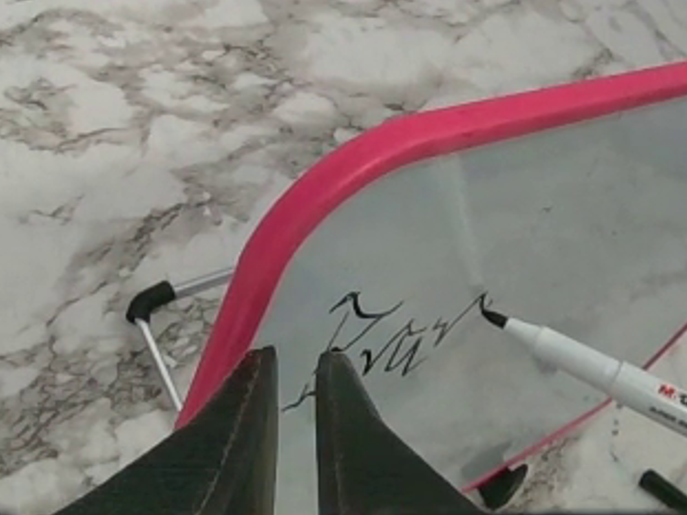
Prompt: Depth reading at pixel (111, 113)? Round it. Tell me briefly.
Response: Pixel (111, 113) has a depth from the camera of 45 cm.

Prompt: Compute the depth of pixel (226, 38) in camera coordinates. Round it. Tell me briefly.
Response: The camera sees pixel (226, 38) at a depth of 51 cm.

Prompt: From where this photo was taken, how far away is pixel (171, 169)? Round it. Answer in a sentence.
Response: From the look of it, pixel (171, 169) is 45 cm from the camera.

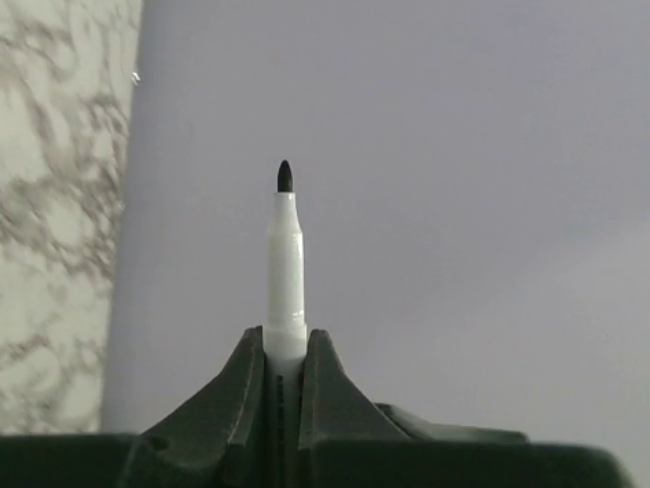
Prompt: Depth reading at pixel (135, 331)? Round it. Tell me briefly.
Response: Pixel (135, 331) has a depth from the camera of 74 cm.

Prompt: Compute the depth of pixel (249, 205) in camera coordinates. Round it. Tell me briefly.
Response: The camera sees pixel (249, 205) at a depth of 75 cm.

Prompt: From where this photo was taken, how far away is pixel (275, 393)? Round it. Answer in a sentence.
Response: From the look of it, pixel (275, 393) is 11 cm from the camera.

